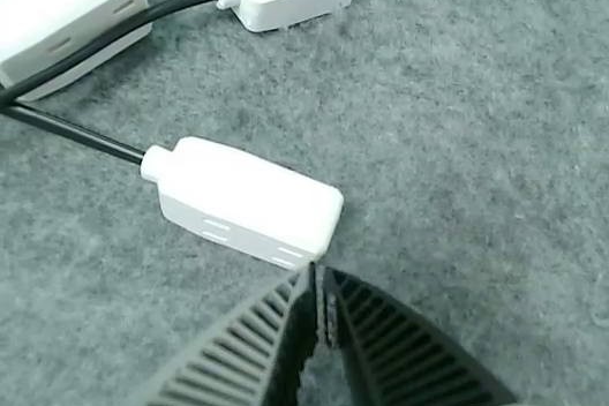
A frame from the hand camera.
How long do you think the white socket block is?
1. 9.9 centimetres
2. 5.8 centimetres
3. 3.4 centimetres
4. 2.0 centimetres
=> 2
